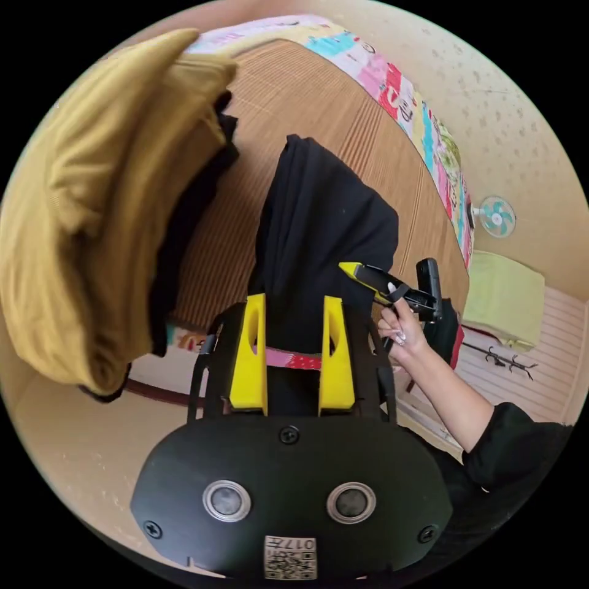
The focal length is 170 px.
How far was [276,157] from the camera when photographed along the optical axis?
190mm

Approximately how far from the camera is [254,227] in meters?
0.203

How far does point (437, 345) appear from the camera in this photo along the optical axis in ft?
1.689
